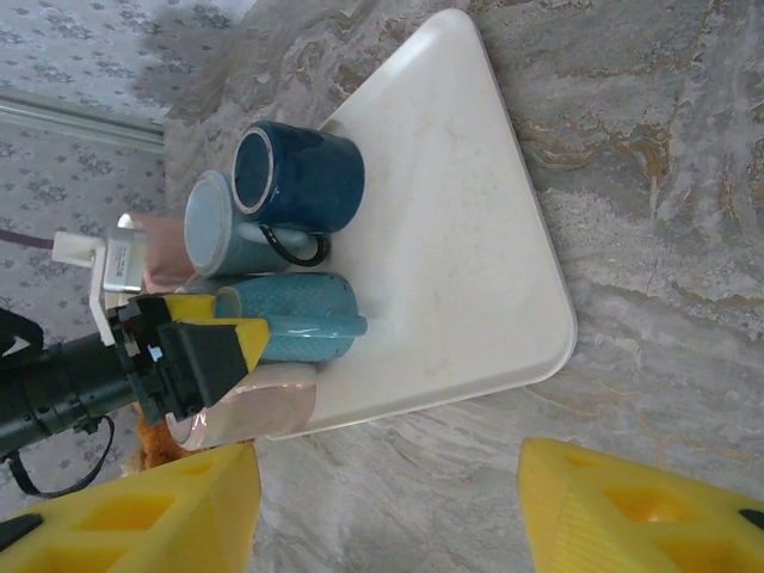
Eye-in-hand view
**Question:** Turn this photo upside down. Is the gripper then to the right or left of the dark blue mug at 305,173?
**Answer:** left

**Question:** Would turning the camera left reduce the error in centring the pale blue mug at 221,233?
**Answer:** yes

